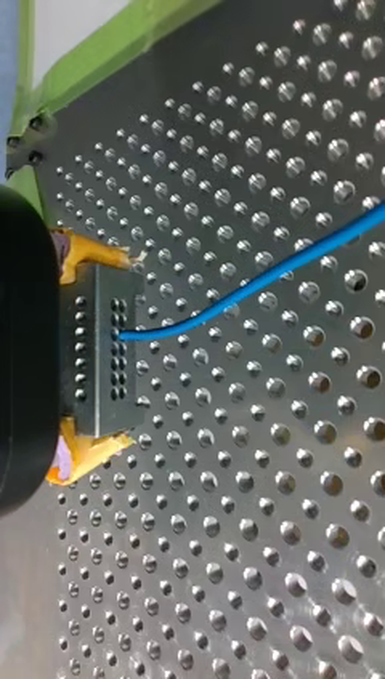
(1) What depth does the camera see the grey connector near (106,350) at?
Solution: As far as I can tell, the grey connector near (106,350) is 11.6 cm from the camera.
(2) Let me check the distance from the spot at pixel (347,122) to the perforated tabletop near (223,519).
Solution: Between the spot at pixel (347,122) and the perforated tabletop near (223,519), the distance is 18.5 cm.
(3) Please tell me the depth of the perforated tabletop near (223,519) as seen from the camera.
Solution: The distance from the camera to the perforated tabletop near (223,519) is 22.3 cm.
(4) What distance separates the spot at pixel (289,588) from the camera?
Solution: From the lens, the spot at pixel (289,588) is about 20.0 cm away.
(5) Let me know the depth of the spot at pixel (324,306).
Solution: The spot at pixel (324,306) is at a depth of 20.6 cm.
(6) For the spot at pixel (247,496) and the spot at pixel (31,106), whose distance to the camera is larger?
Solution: Depth comparison of the spot at pixel (247,496) and the spot at pixel (31,106): the farther is the spot at pixel (31,106).
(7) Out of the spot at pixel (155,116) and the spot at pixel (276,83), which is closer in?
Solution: When the spot at pixel (155,116) and the spot at pixel (276,83) are compared by distance to the camera, the closer is the spot at pixel (276,83).
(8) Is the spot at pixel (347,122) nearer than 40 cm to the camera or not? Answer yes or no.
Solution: Yes
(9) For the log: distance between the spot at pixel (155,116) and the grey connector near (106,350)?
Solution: The spot at pixel (155,116) and the grey connector near (106,350) are 21.8 cm apart.
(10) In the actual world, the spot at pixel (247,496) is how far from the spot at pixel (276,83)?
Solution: Between the spot at pixel (247,496) and the spot at pixel (276,83), the distance is 19.6 cm.
